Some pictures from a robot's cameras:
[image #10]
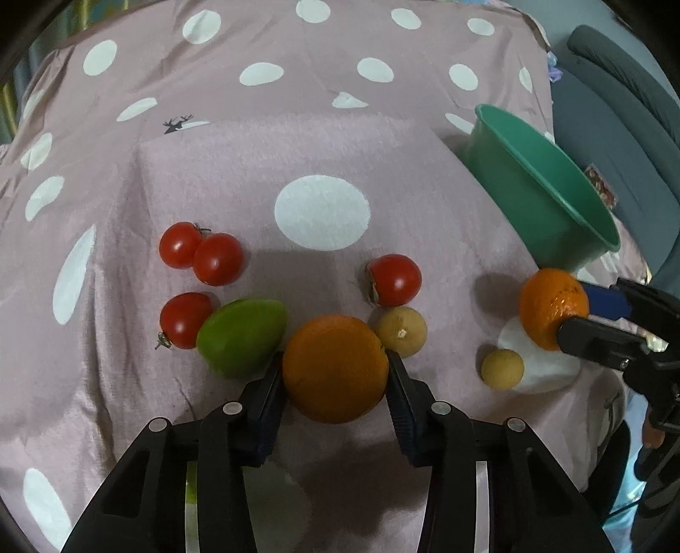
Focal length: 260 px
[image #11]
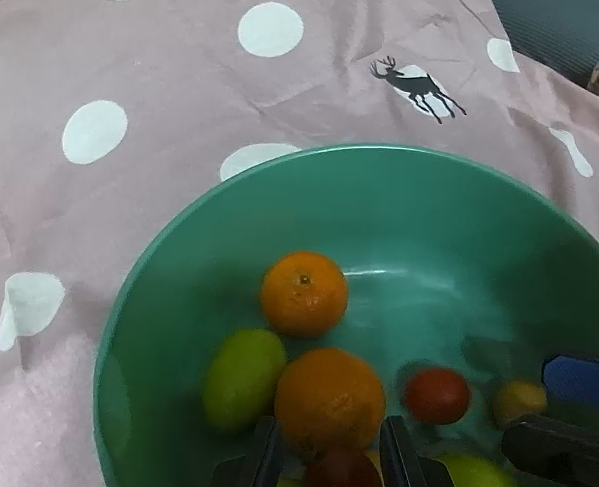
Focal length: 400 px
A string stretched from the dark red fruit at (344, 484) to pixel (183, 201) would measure 0.222 meters.
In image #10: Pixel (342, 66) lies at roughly 0.322 meters from the camera.
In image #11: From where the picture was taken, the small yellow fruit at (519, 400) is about 0.151 meters away.
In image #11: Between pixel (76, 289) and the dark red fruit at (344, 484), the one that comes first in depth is the dark red fruit at (344, 484).
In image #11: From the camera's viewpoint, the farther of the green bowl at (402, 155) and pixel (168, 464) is the green bowl at (402, 155).
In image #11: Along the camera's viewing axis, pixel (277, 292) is 0.183 meters out.
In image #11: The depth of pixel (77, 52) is 0.334 meters.
